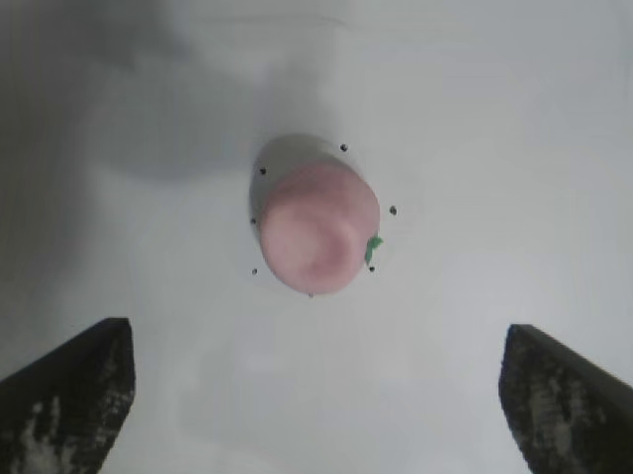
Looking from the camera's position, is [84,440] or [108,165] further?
[108,165]

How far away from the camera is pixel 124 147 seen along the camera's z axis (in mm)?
292

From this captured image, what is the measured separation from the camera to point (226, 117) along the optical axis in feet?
0.941

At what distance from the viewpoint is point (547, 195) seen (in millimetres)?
278

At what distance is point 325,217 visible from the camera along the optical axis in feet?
0.761

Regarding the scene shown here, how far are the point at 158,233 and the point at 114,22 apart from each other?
12.1cm

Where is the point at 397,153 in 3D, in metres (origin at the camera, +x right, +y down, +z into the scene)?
(0.043, -0.040, 0.281)

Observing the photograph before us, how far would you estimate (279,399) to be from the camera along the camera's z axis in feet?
0.980

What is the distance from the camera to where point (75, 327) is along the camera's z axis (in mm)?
304

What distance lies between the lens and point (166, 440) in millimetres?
306

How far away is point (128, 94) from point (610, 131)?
26.5cm

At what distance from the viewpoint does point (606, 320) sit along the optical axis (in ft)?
0.924

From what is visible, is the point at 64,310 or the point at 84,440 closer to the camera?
the point at 84,440

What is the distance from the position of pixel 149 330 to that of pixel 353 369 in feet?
0.399

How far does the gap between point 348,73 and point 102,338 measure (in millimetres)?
215

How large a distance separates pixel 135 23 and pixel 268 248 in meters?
0.152

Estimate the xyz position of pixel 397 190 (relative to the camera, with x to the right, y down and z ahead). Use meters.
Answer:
(0.043, -0.020, 0.283)

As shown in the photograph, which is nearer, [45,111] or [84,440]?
[84,440]

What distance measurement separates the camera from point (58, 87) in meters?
0.292

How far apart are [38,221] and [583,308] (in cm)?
31.4

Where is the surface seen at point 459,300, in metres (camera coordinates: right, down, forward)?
(0.078, 0.042, 0.286)
